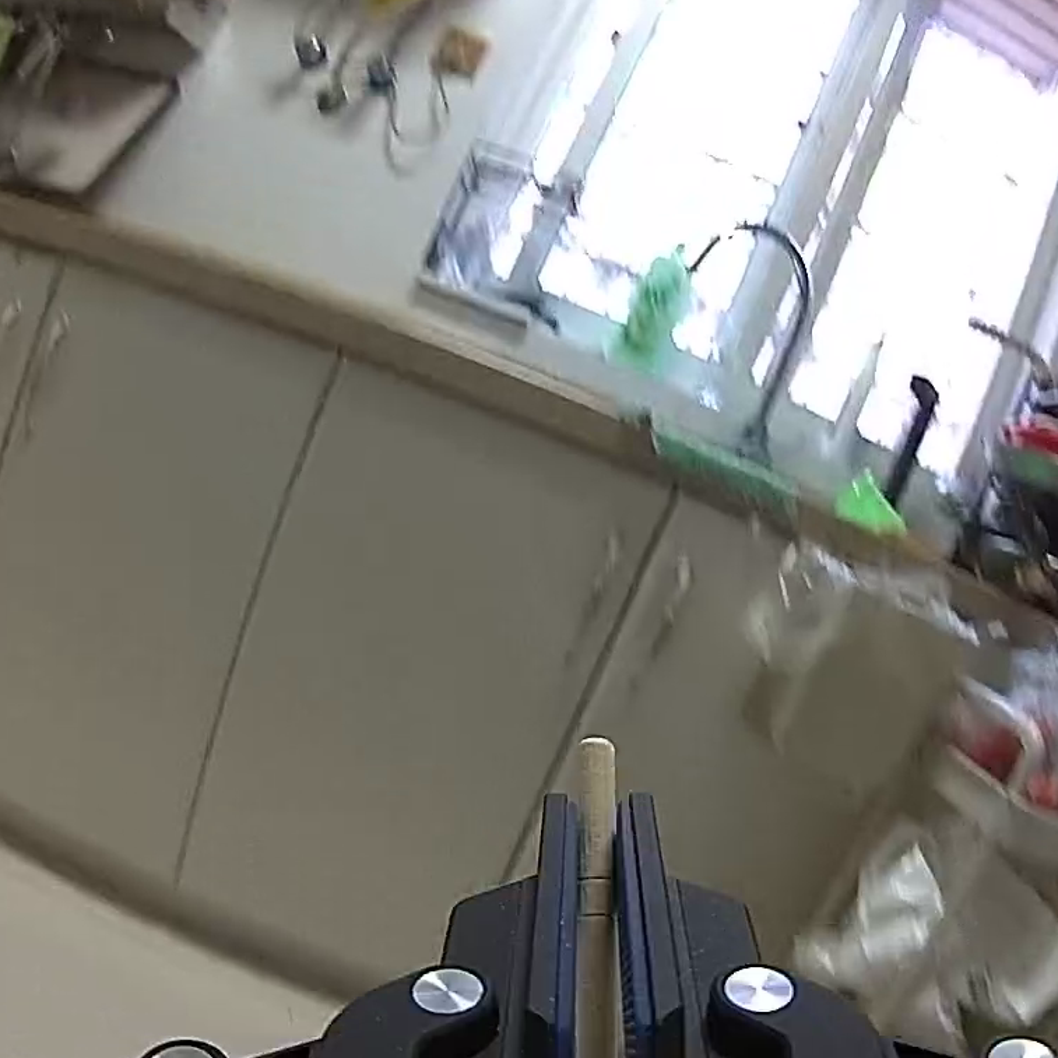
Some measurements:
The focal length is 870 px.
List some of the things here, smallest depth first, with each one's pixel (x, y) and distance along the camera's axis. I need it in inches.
clear plastic bag: [860, 663]; 30.9 in
green bottle: [661, 296]; 54.7 in

